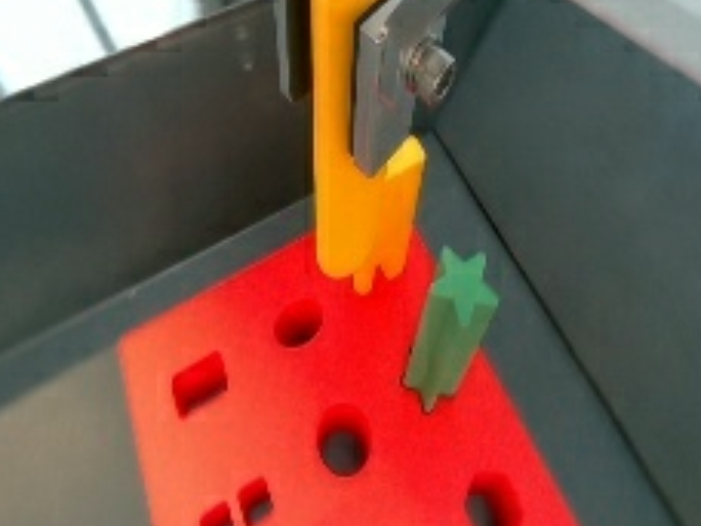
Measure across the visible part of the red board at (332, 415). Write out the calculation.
Physical span ≈ 25.6 cm
Opposite edges: (133, 415), (518, 415)
Span in the image = 518 − 133 = 385 px
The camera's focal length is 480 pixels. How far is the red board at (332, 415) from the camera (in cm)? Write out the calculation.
Depth = focal length × physical span ÷ span in the image = 480 × 25.6 ÷ 385 = 31.9 cm
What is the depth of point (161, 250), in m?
0.41
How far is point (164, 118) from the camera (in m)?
0.36
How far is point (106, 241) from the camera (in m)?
0.39
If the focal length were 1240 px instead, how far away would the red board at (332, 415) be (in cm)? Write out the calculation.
Depth = focal length × physical span ÷ span in the image = 1240 × 25.6 ÷ 385 = 82.5 cm
